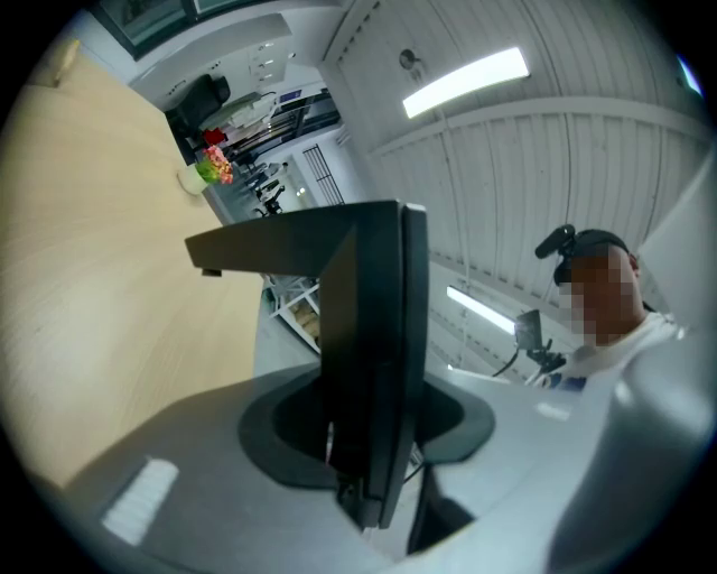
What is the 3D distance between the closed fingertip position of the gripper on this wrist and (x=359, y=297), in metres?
0.061

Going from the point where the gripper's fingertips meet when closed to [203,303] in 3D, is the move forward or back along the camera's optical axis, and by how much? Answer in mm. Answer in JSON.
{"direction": "forward", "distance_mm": 204}

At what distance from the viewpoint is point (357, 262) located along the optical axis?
2.81 inches

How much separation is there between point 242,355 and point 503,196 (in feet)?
6.957

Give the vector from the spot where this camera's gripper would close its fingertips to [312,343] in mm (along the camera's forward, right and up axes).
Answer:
(2659, -837, -1014)

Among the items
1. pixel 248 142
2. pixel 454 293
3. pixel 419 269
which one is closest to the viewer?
pixel 419 269

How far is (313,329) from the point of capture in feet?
9.134

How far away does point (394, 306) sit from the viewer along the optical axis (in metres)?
0.070

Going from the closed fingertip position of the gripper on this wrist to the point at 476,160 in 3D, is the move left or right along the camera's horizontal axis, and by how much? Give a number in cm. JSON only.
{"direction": "right", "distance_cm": 112.1}

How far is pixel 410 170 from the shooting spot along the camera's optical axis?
2.079 meters

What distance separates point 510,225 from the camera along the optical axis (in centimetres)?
132.5

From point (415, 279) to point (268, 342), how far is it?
2.161 metres

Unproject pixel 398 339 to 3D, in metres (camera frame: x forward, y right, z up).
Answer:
(0.070, 0.016, -0.025)

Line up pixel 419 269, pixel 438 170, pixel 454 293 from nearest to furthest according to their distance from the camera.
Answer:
pixel 419 269 < pixel 438 170 < pixel 454 293

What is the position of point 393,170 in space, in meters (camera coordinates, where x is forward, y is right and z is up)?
(2.348, 0.526, 1.735)

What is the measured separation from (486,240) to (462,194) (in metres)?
0.606

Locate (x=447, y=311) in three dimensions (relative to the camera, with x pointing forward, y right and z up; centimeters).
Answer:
(332.4, 184.8, -61.9)

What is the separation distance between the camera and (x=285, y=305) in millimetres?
2396

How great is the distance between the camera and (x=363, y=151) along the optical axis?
255.7 centimetres

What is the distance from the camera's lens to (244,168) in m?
4.278

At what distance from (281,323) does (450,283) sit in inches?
113.52

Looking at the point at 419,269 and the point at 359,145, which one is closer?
the point at 419,269

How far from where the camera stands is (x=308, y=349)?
9.457 ft

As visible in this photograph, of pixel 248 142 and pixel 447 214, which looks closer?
pixel 447 214

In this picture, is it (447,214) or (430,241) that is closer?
(447,214)

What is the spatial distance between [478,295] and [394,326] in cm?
264.5

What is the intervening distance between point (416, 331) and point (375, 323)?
0.018 metres
